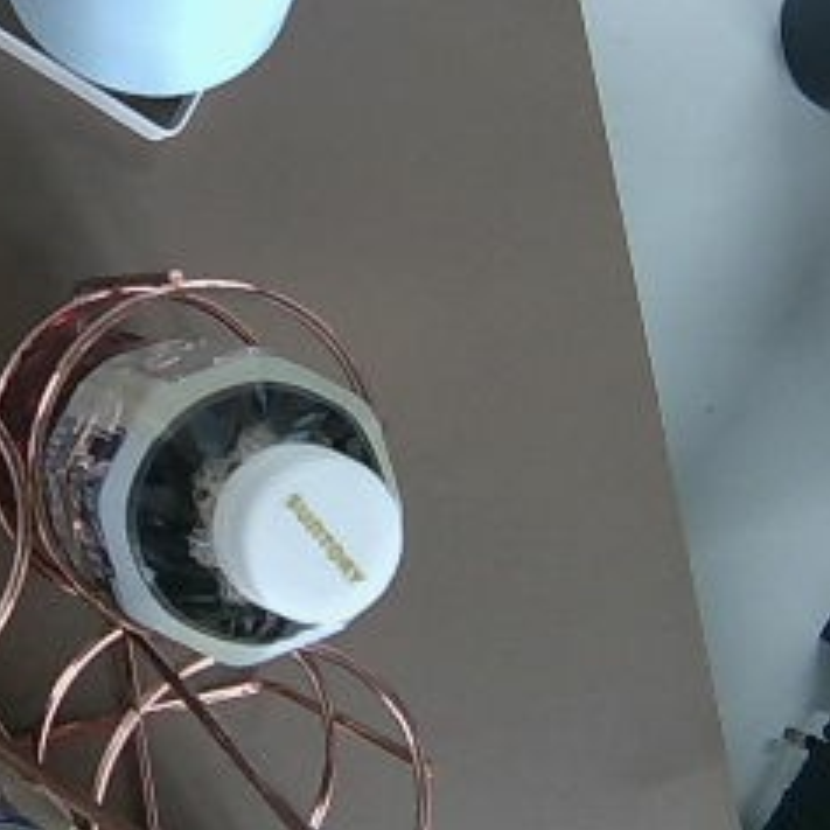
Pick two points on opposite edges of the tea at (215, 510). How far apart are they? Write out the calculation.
Physical size ≈ 5.7 cm
Opposite edges: (158, 627), (289, 364)
Size in the image = √((289 − 158)² + (627 − 364)²) = 294 px
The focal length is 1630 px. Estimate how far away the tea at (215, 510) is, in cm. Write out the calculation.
Distance = focal length × physical size / size in the image = 1630 × 5.7 / 294 = 31.6 cm
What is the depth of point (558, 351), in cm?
54.1
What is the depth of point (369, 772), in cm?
52.1
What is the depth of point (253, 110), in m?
0.51
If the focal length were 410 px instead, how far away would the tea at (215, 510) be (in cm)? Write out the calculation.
Distance = focal length × physical size / size in the image = 410 × 5.7 / 294 = 7.9 cm
